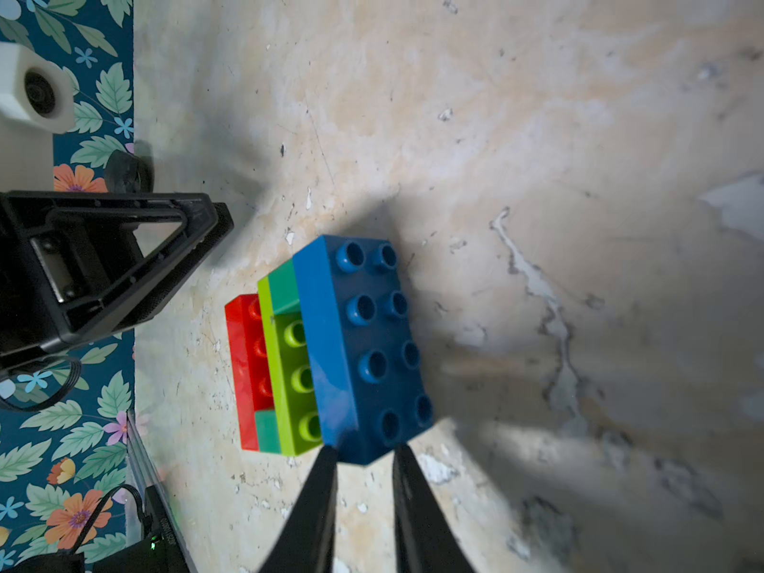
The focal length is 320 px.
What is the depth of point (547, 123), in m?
0.08
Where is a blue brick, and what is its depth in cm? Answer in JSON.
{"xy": [364, 355], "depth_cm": 9.0}
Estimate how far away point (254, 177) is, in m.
0.20
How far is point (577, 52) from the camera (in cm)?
7.6
